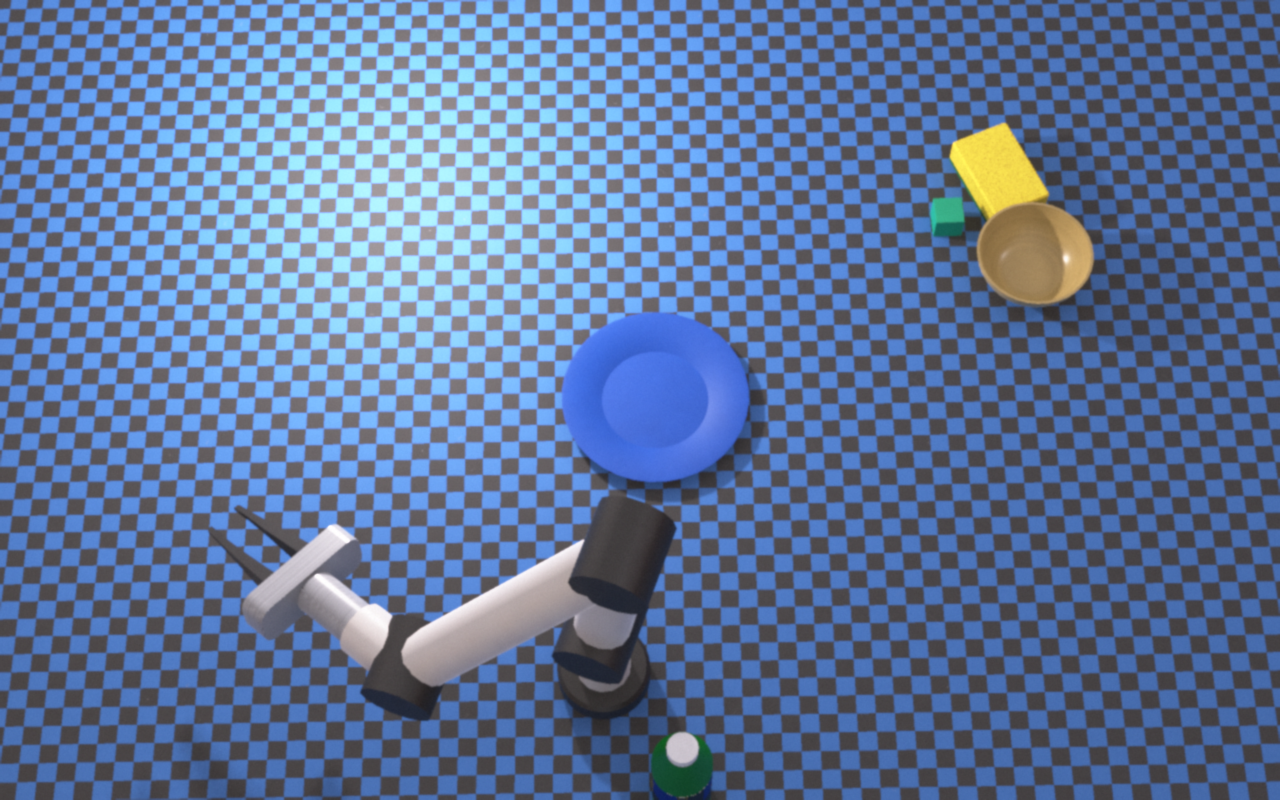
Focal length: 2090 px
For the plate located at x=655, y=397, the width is 0.2 metres.
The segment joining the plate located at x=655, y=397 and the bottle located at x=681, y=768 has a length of 0.5 metres.
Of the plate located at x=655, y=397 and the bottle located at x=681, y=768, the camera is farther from the plate.
